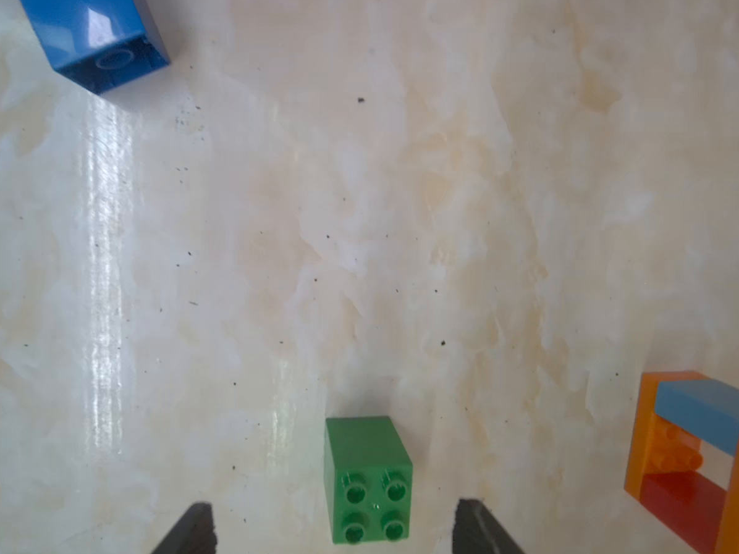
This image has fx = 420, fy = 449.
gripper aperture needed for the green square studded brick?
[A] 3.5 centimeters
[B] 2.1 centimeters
[A] 3.5 centimeters
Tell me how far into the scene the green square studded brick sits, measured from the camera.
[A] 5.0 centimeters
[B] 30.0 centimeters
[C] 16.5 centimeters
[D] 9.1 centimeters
[C] 16.5 centimeters
